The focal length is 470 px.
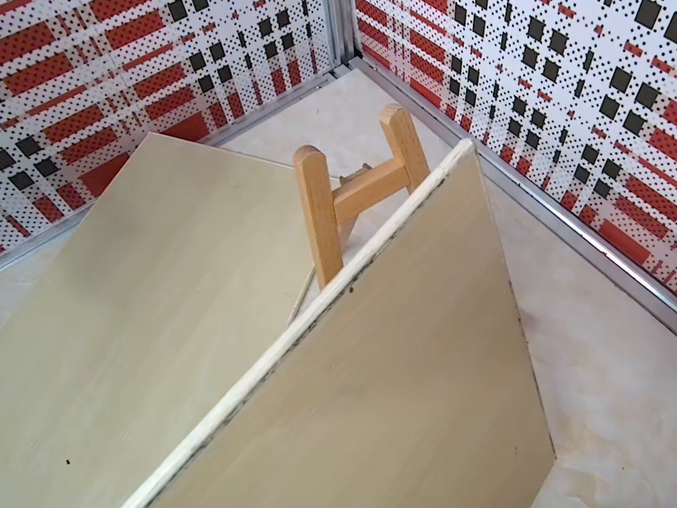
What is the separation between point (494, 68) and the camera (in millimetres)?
595

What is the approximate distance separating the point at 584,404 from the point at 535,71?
0.357 m

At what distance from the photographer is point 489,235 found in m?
0.241

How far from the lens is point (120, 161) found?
725mm

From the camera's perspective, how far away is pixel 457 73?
2.149 feet

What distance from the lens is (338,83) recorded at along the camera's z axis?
0.748 metres

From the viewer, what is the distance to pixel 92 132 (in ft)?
2.214

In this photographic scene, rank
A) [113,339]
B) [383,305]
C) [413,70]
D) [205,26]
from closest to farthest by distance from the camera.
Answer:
[383,305]
[113,339]
[205,26]
[413,70]

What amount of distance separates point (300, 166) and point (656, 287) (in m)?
0.465

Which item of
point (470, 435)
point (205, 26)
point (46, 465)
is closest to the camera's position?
point (470, 435)

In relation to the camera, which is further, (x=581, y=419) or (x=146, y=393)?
(x=146, y=393)

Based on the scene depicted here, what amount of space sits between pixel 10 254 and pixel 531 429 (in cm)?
69.1

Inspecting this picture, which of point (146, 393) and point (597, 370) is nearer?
point (597, 370)

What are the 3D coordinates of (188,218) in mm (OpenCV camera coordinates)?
(-181, -40, 631)

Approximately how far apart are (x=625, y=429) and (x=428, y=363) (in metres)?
0.337

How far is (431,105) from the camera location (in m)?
0.735

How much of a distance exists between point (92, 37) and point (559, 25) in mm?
527

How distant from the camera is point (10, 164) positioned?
64.0cm

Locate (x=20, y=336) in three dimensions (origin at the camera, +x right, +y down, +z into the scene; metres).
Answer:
(-0.341, 0.086, 0.569)

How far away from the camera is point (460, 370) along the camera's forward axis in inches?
9.76

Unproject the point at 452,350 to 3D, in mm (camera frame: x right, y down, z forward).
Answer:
(61, 47, 239)

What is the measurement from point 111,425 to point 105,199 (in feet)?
0.939

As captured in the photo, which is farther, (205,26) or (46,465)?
(205,26)
